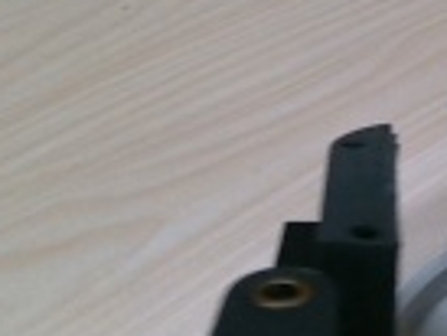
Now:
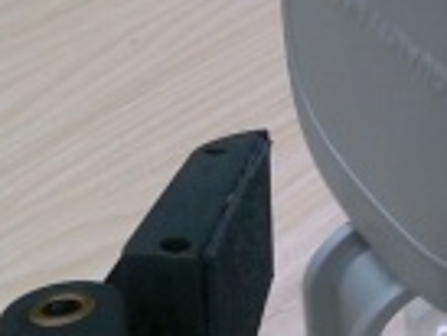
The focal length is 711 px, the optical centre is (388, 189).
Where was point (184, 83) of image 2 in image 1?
[180, 58]
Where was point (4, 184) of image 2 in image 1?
out of view
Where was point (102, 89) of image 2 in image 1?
[90, 56]
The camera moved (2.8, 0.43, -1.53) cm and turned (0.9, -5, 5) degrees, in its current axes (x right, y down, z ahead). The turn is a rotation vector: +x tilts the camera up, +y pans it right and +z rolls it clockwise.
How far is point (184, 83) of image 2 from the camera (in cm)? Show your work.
In image 1: (180, 58)
Lens distortion: small
Corrected for the turn = (180, 58) rotated by (-0.9, 5, -5) degrees = (236, 88)
Shift in x = 236 − 184 = 52 px
Pixels from centre = 236 − 388 = -152 px
Depth = (focal length × move right − pixels from centre × move ahead) / shift = (711 × 2.8 − (-152) × (-1.53)) / 52 = (1990.8 − 232.56) / 52 = 1758.24 / 52 = 33.8 cm
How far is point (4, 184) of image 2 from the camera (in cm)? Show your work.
In image 1: out of view, so can't triangulate
Depth by eye ≈ 29.5 cm
